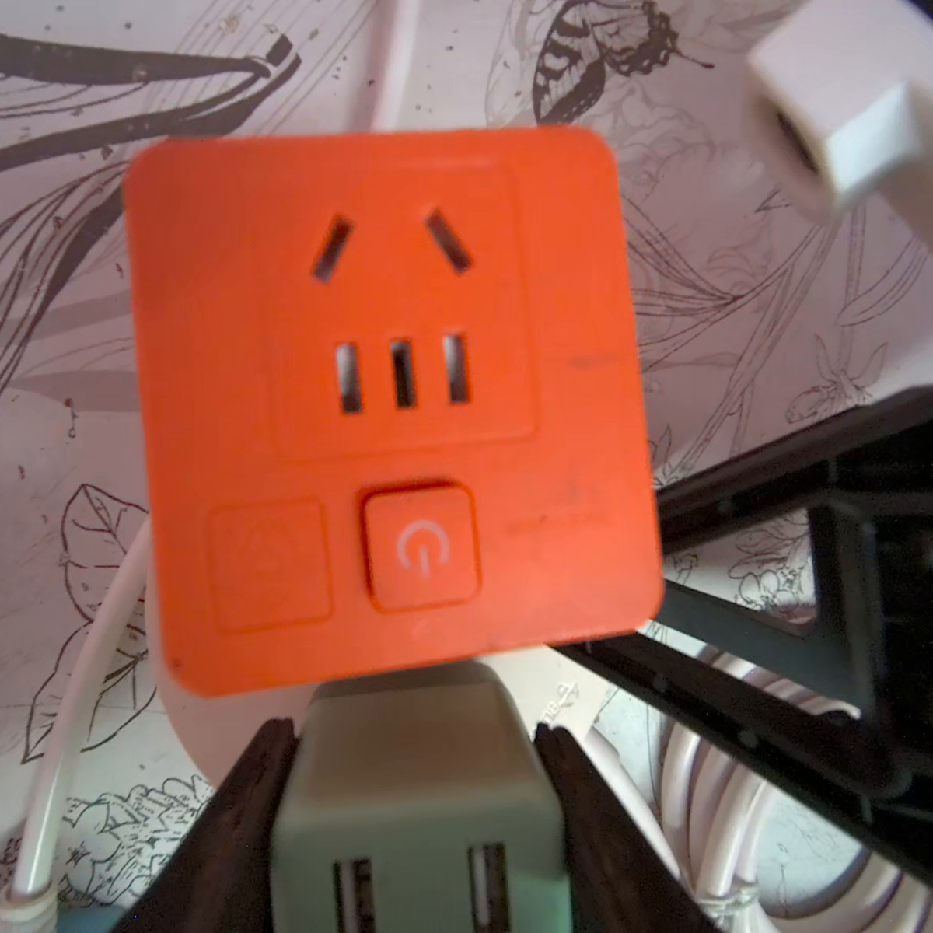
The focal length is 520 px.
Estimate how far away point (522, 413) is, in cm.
6.7
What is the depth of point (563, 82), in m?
0.163
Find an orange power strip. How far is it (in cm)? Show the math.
Position in the image: (389, 367)
Opposite edges: (144, 422), (638, 378)
Apparent size = √((638 − 144)² + (422 − 378)²) = 496 px
True size ≈ 6.2 cm
Distance from the camera = focal length × true size ÷ apparent size = 520 × 6.2 ÷ 496 = 6.5 cm
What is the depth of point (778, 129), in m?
0.091
